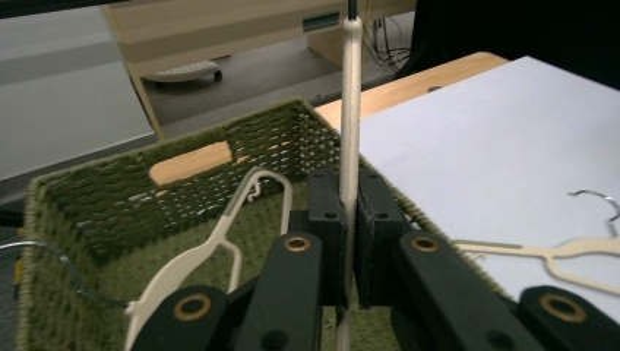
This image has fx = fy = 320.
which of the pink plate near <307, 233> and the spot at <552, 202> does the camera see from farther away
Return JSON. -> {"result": null}
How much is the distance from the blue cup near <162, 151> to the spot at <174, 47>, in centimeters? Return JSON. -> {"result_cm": null}
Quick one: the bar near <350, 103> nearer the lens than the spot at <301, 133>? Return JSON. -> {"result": true}
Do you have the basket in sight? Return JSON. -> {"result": true}
